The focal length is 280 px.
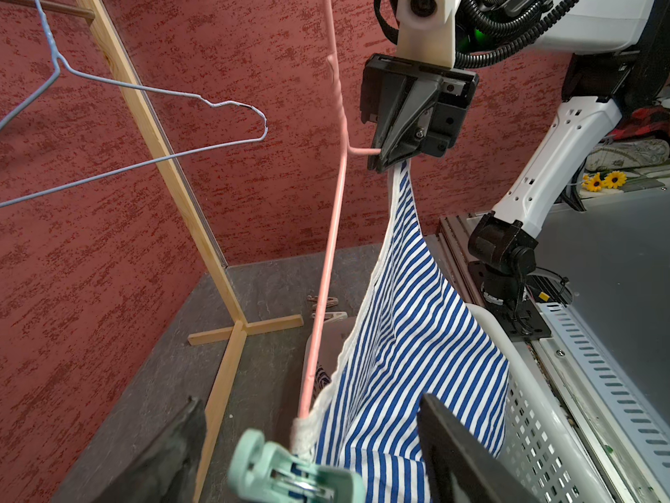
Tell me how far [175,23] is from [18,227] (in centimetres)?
52.5

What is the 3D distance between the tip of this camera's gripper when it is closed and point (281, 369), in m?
0.476

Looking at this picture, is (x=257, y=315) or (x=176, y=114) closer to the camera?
(x=257, y=315)

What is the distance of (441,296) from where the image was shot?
0.303 metres

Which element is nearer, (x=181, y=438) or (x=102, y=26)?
(x=181, y=438)

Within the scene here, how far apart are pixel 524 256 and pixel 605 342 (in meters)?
0.161

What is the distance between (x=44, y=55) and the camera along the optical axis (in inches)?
19.48

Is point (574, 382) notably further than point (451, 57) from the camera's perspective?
Yes

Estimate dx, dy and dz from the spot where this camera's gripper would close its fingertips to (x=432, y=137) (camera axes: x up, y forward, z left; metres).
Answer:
(0.153, 0.186, -0.100)

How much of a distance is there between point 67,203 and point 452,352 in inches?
27.47

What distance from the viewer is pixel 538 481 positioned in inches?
11.96

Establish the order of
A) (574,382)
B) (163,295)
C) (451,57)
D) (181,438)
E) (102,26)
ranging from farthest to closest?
1. (163,295)
2. (574,382)
3. (102,26)
4. (451,57)
5. (181,438)

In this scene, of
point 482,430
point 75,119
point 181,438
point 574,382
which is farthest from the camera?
point 75,119

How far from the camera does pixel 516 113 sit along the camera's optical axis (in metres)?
0.685

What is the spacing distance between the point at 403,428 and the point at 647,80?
50.5 centimetres

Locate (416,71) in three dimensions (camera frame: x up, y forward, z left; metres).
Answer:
(0.148, 0.253, -0.069)

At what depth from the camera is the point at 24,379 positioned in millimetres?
412

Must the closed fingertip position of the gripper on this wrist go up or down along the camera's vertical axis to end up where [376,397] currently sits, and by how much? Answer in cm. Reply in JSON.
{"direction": "down", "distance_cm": 8.2}

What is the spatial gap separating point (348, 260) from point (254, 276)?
0.912ft

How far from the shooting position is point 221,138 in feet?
2.478

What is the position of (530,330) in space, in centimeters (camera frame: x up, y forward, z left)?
(-11.8, 47.9, -30.9)

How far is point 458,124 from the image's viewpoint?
27.0 centimetres

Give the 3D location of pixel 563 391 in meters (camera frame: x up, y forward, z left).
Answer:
(-0.179, 0.412, -0.308)

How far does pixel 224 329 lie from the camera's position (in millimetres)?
623

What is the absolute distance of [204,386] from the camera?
0.534m

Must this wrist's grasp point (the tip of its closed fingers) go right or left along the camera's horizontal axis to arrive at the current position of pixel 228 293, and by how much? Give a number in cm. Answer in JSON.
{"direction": "left", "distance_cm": 21.2}

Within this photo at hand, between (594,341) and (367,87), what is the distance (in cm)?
48.6
